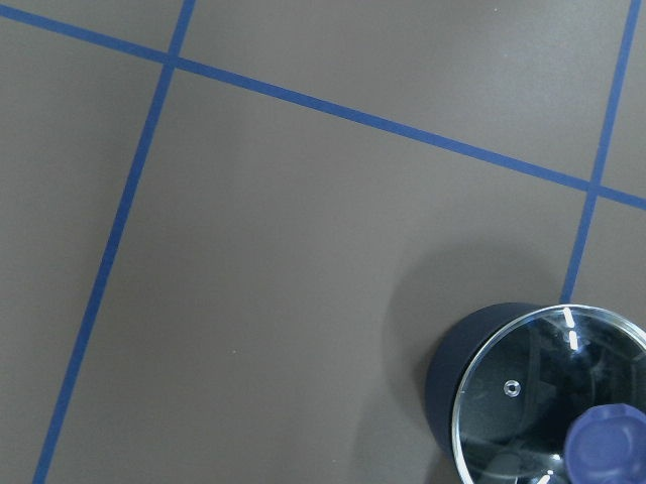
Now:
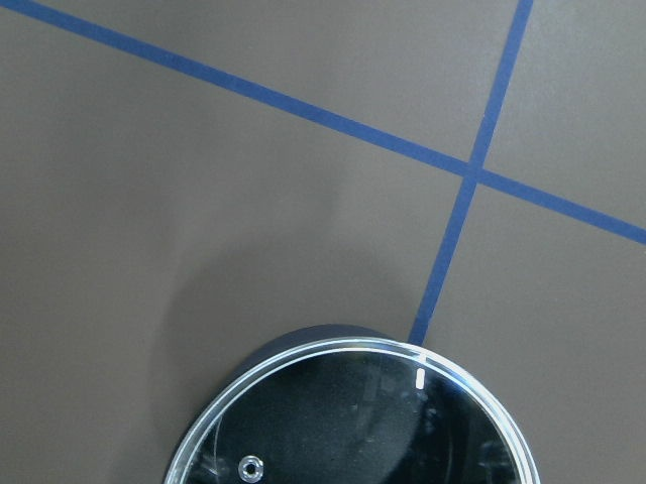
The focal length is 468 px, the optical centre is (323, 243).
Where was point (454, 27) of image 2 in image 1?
[573, 85]
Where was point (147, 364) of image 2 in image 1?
[380, 338]
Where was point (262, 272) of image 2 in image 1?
[453, 269]
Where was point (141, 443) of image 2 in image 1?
[380, 393]
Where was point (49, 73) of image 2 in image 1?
[298, 139]
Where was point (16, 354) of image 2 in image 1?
[291, 336]
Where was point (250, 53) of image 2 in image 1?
[433, 115]
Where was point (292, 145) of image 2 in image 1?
[466, 178]
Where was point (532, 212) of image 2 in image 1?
[637, 214]
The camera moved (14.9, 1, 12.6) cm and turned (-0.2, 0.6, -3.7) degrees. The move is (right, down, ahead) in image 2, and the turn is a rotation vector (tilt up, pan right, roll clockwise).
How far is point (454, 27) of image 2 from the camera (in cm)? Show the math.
Same point in image 1: (573, 85)
Lens distortion: small
Corrected for the turn = (573, 85) rotated by (0.2, -0.6, 3.7) degrees = (577, 100)
Disparity in x = 577 − 454 = 123 px
Pixels from centre = 577 − 323 = 254 px
Depth = (focal length × move right − pixels from centre × move ahead) / disparity = (468 × 14.9 − 254 × 12.6) / 123 = (6973.2 − 3200.4) / 123 = 3772.8 / 123 = 30.7 cm
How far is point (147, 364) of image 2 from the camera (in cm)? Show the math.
Same point in image 1: (380, 338)
Lens distortion: small
Corrected for the turn = (380, 338) rotated by (0.2, -0.6, 3.7) degrees = (369, 340)
Disparity in x = 369 − 147 = 222 px
Pixels from centre = 369 − 323 = 46 px
Depth = (focal length × move right − pixels from centre × move ahead) / disparity = (468 × 14.9 − 46 × 12.6) / 222 = (6973.2 − 579.6) / 222 = 6393.6 / 222 = 28.8 cm
